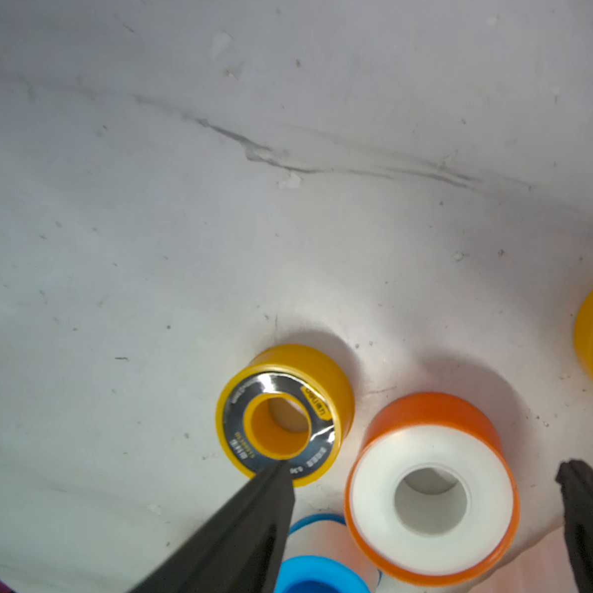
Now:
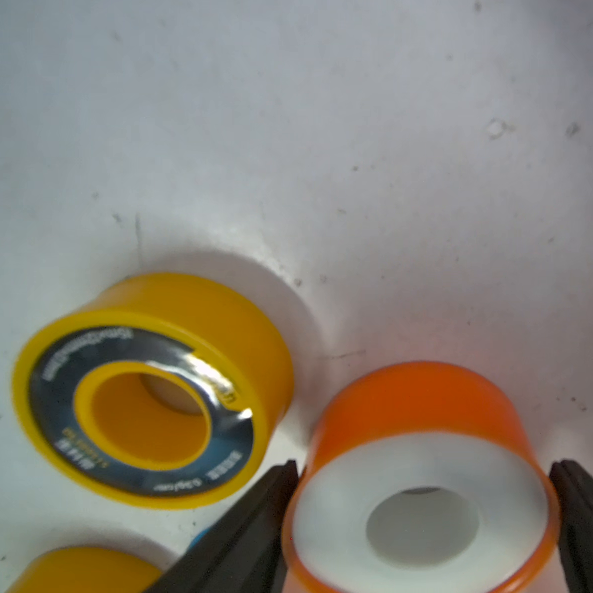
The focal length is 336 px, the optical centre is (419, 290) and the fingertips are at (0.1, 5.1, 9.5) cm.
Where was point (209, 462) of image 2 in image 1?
[308, 454]
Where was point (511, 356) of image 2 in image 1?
[488, 387]
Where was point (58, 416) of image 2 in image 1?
[234, 425]
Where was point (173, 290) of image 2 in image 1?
[292, 353]
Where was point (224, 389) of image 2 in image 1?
[318, 404]
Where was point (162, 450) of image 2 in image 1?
[284, 447]
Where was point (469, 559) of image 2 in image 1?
[464, 529]
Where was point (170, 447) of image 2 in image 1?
[288, 445]
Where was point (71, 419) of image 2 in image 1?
[240, 427]
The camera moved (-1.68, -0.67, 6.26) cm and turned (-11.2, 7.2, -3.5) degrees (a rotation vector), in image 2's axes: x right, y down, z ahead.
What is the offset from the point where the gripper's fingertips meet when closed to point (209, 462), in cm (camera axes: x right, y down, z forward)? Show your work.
In image 1: (308, 454)
Lens distortion: small, but non-square pixels can throw off triangulation
Depth by eye ≈ 8.4 cm
Right of the camera ≈ -5.3 cm
Down from the camera ≈ 4.0 cm
From the fingertips = (right, down, depth) - fingertips = (-5.3, 4.0, 8.4) - (0.1, 5.1, 9.5) = (-5.4, -1.1, -1.1) cm
Between the fingers? no
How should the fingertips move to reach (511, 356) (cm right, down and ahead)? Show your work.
In image 1: (488, 387)
Lens distortion: small
With the camera's turn undone = (488, 387) rotated by (11.2, -7.2, 3.5) degrees = (439, 320)
Parallax in x = 439 - 511 = -72 px
Pixels from centre = 439 - 419 = 20 px
Depth = (focal length · move right - pixels from centre · move ahead) / parallax = (336 · (-1.68) - 20 · 6.26) / (-72) = (-564.48 - 125.2) / (-72) = -689.68 / (-72) = 9.6 cm
Right of the camera = (x - centre x) · depth / focal length = (511 - 419) · 9.6 / 336 = 2.6 cm
Down from the camera = (y - centre y) · depth / focal length = (356 - 290) · 9.6 / 336 = 1.9 cm
From the fingertips = (right, down, depth) - fingertips = (2.6, 1.9, 9.6) - (0.1, 5.1, 9.5) = (2.5, -3.2, 0.1) cm
Between the fingers? no
